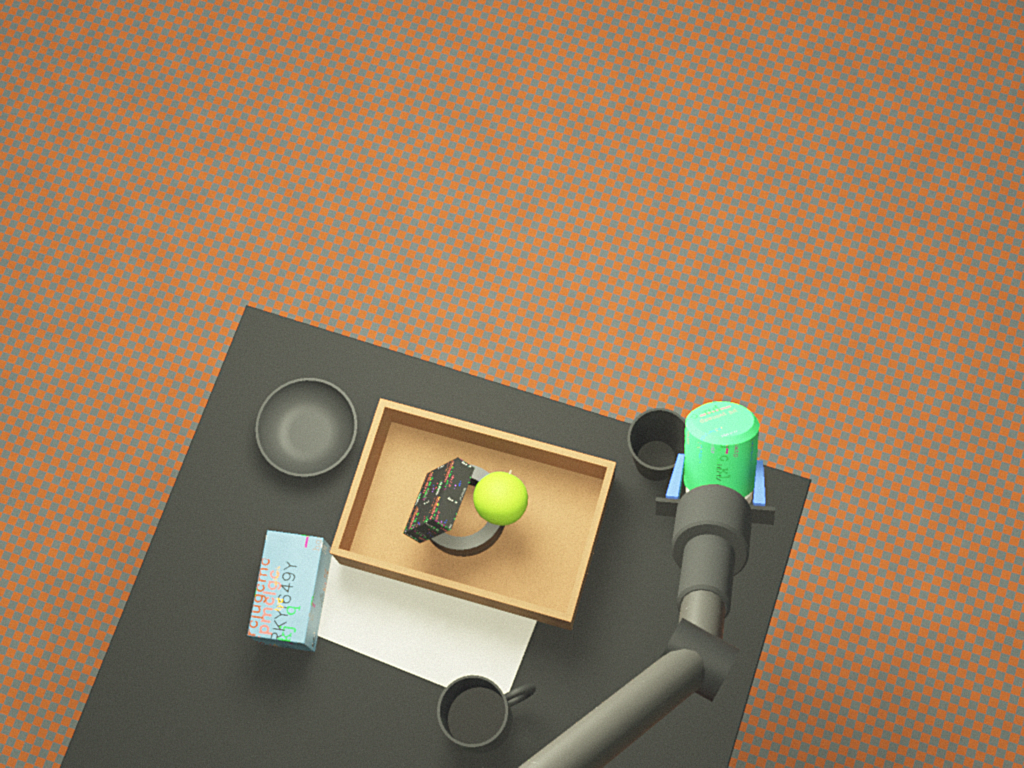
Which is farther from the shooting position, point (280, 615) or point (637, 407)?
point (637, 407)

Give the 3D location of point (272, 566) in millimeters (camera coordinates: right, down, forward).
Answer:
(-287, 218, 1893)

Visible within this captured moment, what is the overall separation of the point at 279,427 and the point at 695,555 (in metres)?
0.721

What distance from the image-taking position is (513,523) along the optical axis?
1969 mm

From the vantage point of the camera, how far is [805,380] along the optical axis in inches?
103.91

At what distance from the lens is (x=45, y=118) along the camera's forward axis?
2.850 metres

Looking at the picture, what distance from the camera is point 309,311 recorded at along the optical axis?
271.7cm

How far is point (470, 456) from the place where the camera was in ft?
6.552

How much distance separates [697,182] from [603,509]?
3.268 feet

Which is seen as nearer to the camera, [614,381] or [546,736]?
[546,736]

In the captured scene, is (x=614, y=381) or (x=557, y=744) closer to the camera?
(x=557, y=744)

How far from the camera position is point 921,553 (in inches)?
100.24

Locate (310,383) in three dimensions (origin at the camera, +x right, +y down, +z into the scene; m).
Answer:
(-0.256, -0.001, 2.012)

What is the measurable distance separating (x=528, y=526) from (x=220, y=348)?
3.062 feet

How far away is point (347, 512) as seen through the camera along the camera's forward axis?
191.0 cm

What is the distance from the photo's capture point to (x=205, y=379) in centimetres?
269.0

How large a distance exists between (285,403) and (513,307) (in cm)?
75.8
